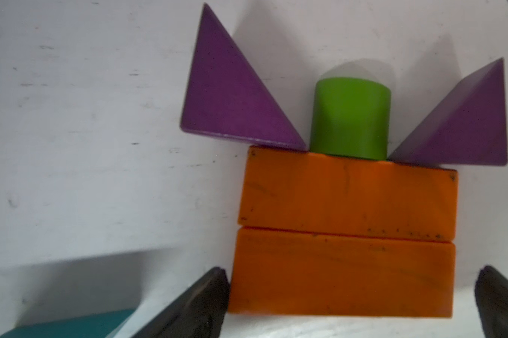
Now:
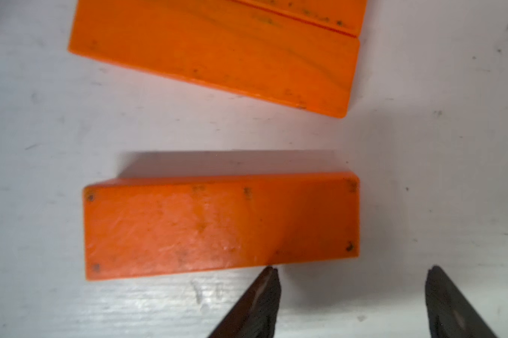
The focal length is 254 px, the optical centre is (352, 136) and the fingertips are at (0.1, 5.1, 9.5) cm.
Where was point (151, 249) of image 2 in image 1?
out of view
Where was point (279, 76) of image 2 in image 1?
[394, 295]
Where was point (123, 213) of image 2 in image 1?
out of view
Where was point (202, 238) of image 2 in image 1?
out of view
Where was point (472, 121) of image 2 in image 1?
out of view
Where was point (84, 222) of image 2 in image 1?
out of view
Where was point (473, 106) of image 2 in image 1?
out of view
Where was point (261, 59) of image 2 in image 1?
[379, 284]
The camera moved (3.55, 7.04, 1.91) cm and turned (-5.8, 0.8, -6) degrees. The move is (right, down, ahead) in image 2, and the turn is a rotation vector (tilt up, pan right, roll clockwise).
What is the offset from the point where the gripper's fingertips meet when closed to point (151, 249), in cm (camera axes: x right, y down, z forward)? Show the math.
Match in image 1: out of view, so can't triangulate
Depth by eye ≈ 8.3 cm
Right of the camera ≈ -6.6 cm
Down from the camera ≈ 3.5 cm
Offset = (right, down, depth) - fingertips = (-6.6, 3.5, 8.3) - (0.1, 5.1, 9.5) = (-6.7, -1.6, -1.2) cm
Would closing now pinch that exact spot? no
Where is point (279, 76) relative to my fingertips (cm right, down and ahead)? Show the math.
Match in image 1: (394, 295)
Lens distortion: small
Without the rotation = (394, 295) rotated by (5.8, -0.8, 6) degrees = (374, 264)
Disparity in y = 264 - 76 = 188 px
Pixels from centre = 264 - 136 = 128 px
Depth = (focal length × move down - pixels from centre × move ahead) / disparity = (254 × 7.04 - 128 × 1.91) / 188 = (1788.16 - 244.48) / 188 = 1543.68 / 188 = 8.2 cm
Right of the camera = (x - centre x) × depth / focal length = (279 - 352) × 8.2 / 254 = -2.4 cm
Down from the camera = (y - centre y) × depth / focal length = (76 - 136) × 8.2 / 254 = -1.9 cm
Offset = (right, down, depth) - fingertips = (-2.4, -1.9, 8.2) - (0.1, 5.1, 9.5) = (-2.5, -7.0, -1.3) cm
Would closing now pinch that exact spot? no
